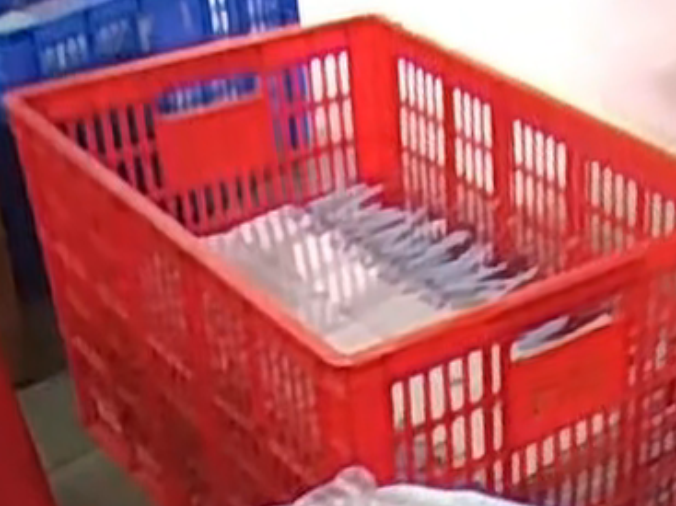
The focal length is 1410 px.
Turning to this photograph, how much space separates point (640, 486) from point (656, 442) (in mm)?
49

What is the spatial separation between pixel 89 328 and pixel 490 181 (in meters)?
0.506

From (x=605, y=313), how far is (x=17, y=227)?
2.379 feet

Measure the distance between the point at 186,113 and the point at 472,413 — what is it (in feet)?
2.130

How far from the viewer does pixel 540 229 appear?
162.2 centimetres

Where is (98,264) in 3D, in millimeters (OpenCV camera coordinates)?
(-226, 13, 1439)

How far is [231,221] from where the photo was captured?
5.941ft

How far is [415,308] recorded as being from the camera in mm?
1541

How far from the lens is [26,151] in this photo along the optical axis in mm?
1465

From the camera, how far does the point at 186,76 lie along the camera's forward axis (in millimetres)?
1667

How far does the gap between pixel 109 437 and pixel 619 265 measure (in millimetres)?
685

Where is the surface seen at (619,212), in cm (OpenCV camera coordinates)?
(30.0, -4.5, 148.9)

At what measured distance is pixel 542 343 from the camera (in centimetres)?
121.5

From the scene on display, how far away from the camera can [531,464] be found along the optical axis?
1273mm

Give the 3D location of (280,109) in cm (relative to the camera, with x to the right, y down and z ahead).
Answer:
(-6.5, -17.5, 179.6)

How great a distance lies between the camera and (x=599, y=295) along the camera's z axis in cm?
122.4

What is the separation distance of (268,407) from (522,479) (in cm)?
24.1

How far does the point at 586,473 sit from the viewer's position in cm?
131.5
